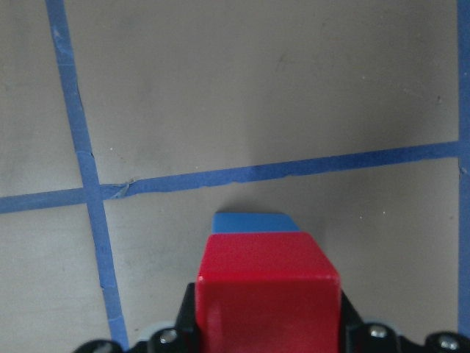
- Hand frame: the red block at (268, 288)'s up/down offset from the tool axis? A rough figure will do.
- up: 19 millimetres
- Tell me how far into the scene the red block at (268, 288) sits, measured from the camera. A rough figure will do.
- 128 millimetres
